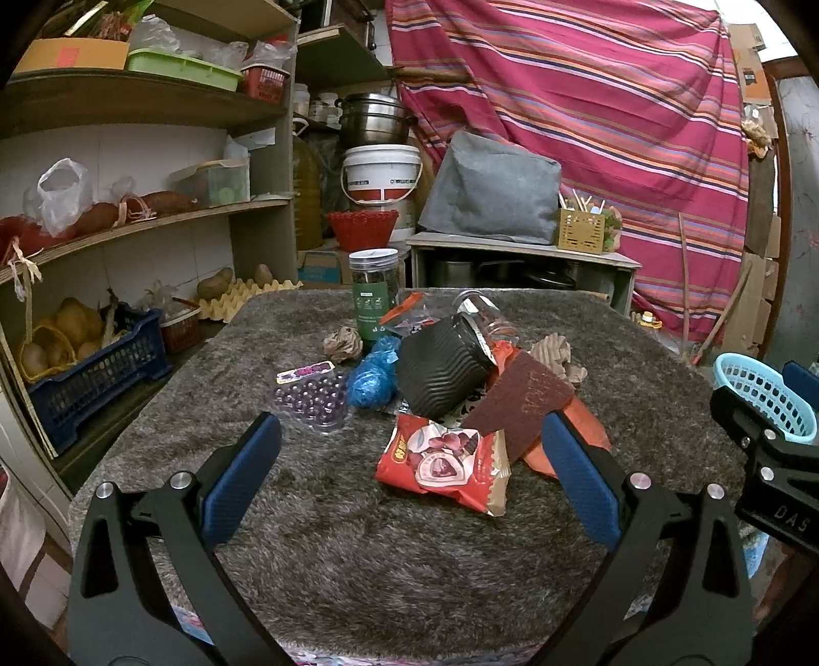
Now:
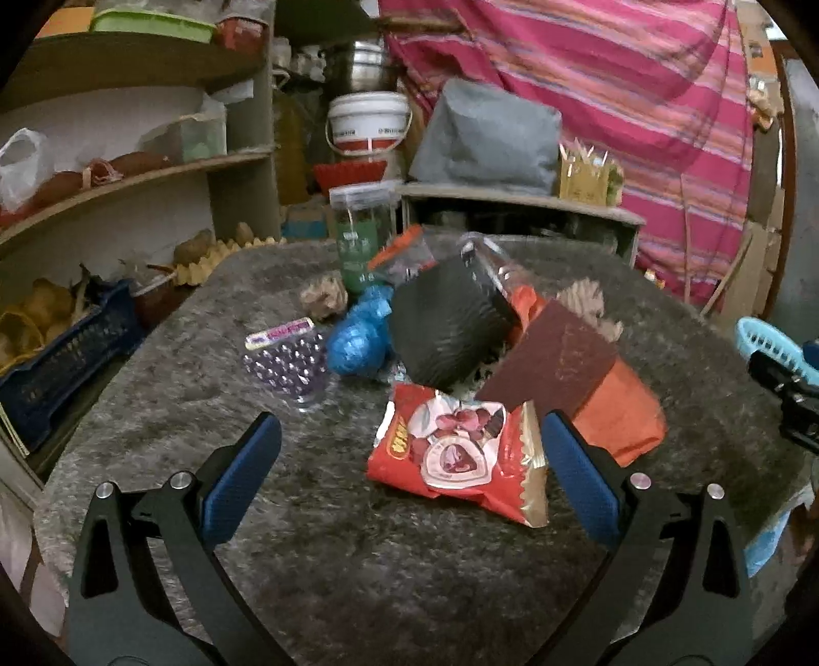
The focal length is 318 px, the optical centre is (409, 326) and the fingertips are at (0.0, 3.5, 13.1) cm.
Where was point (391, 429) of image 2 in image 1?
[394, 443]
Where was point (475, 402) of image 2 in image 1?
[458, 429]
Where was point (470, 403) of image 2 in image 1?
[454, 429]
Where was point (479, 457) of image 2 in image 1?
[459, 468]
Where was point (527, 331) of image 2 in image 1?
[501, 376]
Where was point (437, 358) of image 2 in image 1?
[431, 396]
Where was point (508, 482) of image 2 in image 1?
[479, 486]
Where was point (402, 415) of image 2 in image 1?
[402, 435]
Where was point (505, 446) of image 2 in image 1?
[479, 461]
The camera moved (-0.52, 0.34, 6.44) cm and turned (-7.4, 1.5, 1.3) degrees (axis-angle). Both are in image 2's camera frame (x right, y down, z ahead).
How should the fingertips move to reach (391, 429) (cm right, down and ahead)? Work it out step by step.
In image 1: (394, 443)
Lens distortion: too large to triangulate
Depth by eye ≈ 13.5 cm
Right of the camera ≈ -0.8 cm
Down from the camera ≈ 4.6 cm
From the fingertips = (right, down, depth) - fingertips = (-0.8, 4.6, 13.5) - (0.0, 3.5, 13.1) = (-0.8, 1.1, 0.4) cm
Between the fingers? maybe
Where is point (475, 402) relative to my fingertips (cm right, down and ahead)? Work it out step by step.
In image 1: (458, 429)
Lens distortion: small
With the camera's turn undone = (458, 429) rotated by (7.4, -1.5, -1.3) degrees = (450, 384)
Disparity in x = 450 - 475 = -25 px
Pixels from centre = 450 - 409 = 41 px
Depth = (focal length × move right - pixels from centre × move ahead) / disparity = (318 × (-0.52) - 41 × 6.44) / (-25) = (-165.36 - 264.04) / (-25) = -429.4 / (-25) = 17.2 cm
Right of the camera ≈ 3.7 cm
Down from the camera ≈ 4.3 cm
From the fingertips = (right, down, depth) - fingertips = (3.7, 4.3, 17.2) - (0.0, 3.5, 13.1) = (3.7, 0.8, 4.1) cm
Between the fingers? no
